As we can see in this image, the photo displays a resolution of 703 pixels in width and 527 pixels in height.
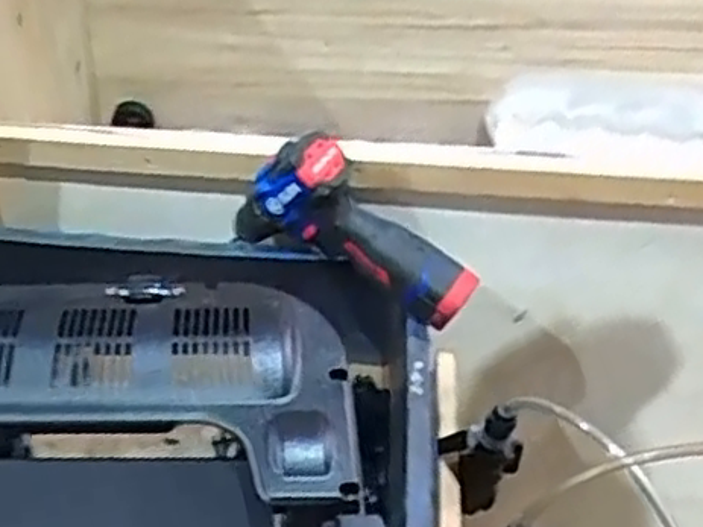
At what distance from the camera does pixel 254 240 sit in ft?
2.930

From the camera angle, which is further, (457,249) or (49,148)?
(457,249)

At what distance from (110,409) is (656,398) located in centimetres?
70.2

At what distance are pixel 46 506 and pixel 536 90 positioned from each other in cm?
115.6

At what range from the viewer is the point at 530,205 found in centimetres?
90.8

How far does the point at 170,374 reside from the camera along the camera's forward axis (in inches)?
21.85

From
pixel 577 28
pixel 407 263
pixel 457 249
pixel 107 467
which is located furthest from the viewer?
pixel 577 28

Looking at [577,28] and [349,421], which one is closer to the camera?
[349,421]

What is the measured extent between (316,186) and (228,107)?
34.44 inches

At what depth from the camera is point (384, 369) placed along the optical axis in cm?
98.3

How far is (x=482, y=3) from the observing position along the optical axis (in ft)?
4.714

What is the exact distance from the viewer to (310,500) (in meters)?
0.503

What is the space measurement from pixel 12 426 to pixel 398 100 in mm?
1117

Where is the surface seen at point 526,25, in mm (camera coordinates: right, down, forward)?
(247, -345, 1465)

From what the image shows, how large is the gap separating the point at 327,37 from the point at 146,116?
323mm

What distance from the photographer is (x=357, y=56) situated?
151.9 cm

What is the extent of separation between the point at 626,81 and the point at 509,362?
2.121 ft

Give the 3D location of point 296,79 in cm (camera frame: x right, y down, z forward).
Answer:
(-9.4, -31.0, 164.0)

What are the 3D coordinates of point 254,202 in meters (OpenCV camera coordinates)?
(-0.086, -0.054, 0.849)

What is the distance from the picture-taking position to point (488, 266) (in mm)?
985

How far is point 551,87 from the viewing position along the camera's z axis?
1506 millimetres

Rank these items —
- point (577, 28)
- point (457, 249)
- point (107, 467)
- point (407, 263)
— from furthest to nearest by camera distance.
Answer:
point (577, 28)
point (457, 249)
point (407, 263)
point (107, 467)

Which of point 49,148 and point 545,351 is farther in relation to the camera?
point 545,351
